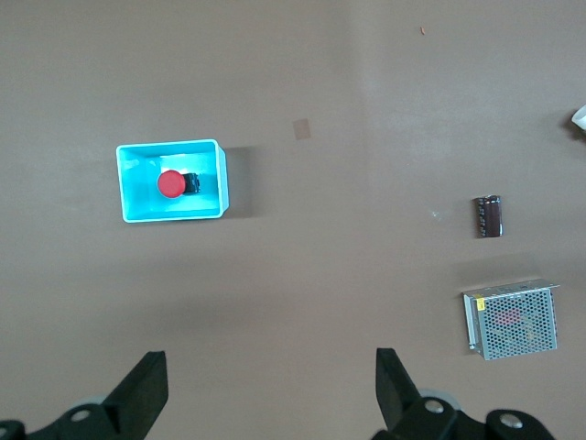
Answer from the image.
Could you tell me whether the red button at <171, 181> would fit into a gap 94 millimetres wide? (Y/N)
Y
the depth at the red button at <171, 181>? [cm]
48.4 centimetres
